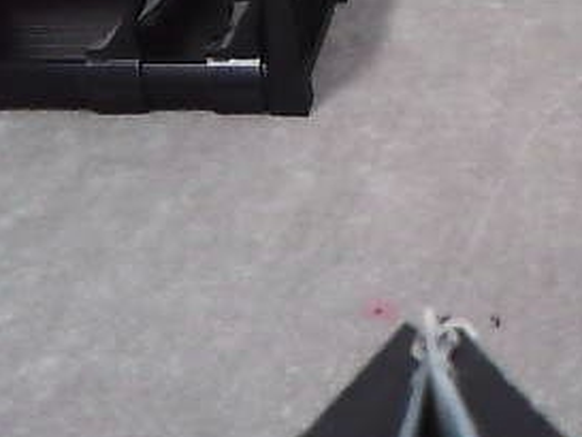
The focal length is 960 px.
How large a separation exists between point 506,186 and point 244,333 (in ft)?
0.357

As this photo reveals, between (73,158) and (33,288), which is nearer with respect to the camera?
(33,288)

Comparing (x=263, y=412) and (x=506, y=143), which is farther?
(x=506, y=143)

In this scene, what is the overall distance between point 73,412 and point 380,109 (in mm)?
173

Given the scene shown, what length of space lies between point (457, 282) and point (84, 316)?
11.8cm

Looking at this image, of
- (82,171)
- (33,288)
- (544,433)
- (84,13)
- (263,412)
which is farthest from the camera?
(84,13)

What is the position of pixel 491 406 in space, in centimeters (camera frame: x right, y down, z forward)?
(2.1, 2.0, 10.2)

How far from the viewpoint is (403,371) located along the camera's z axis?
0.110m

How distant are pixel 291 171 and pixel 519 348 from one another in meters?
0.124

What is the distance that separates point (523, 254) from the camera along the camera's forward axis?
1.021 ft

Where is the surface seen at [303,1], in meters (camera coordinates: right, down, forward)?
(0.005, -0.091, 0.402)

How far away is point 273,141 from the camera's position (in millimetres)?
385

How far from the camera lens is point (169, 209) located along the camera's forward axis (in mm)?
359

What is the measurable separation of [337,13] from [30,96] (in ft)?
0.478

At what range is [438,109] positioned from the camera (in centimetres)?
38.7

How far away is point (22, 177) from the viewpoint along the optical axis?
0.389 meters

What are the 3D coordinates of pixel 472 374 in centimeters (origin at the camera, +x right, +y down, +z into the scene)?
(2.1, 1.8, 11.0)

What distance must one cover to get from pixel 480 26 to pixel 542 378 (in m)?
0.218

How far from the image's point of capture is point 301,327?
302 mm

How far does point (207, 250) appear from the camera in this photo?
33.7 centimetres

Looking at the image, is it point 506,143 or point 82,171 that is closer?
point 506,143

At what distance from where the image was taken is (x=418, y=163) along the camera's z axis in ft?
1.183

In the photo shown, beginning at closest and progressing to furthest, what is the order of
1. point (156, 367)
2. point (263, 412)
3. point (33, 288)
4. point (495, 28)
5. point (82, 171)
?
point (263, 412) → point (156, 367) → point (33, 288) → point (82, 171) → point (495, 28)
